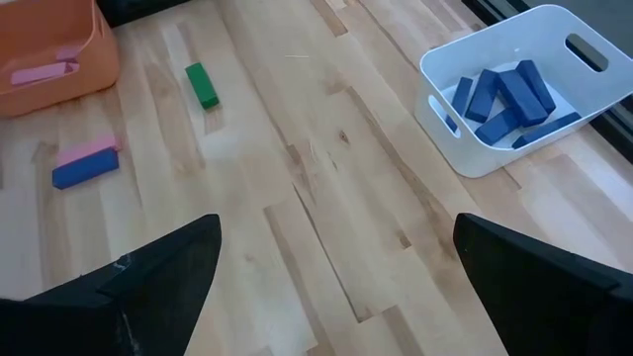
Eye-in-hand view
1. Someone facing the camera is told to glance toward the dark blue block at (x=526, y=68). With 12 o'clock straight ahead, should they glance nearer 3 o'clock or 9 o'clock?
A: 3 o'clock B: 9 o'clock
B
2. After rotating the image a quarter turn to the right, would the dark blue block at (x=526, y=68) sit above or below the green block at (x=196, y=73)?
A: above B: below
B
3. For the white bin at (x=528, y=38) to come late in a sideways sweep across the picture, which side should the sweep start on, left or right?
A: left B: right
A
